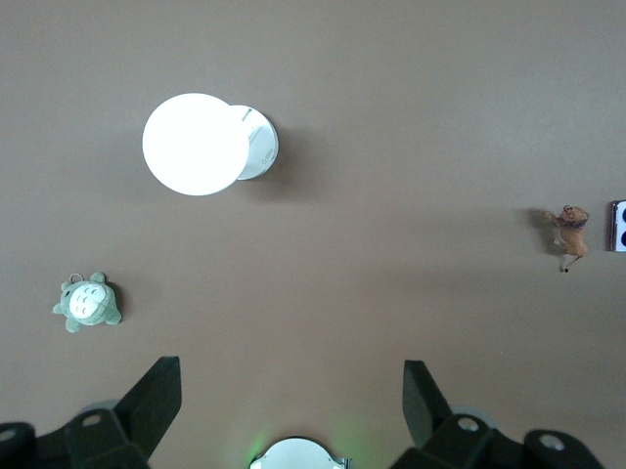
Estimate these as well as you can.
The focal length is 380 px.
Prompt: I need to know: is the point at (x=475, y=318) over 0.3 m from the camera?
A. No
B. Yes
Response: B

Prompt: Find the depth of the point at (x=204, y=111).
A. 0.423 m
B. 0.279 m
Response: A

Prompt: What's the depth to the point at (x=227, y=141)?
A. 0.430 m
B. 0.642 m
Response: A

